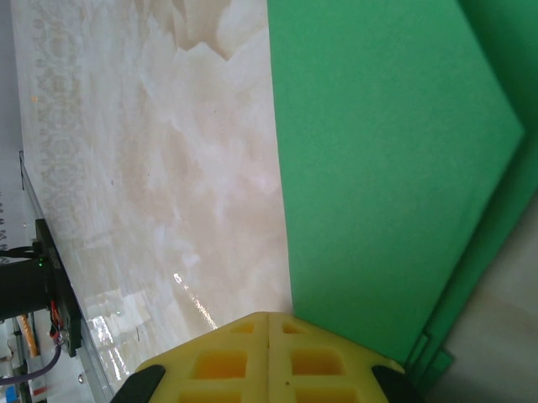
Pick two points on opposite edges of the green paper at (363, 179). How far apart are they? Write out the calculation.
Physical span: about 4.9 cm
Endpoints: (282, 185), (503, 170)
Apparent span = sqrt((503 - 282)^2 + (185 - 170)^2) = 222 px
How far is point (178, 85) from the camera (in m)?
0.124
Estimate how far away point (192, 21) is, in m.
0.113
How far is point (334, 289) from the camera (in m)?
0.079
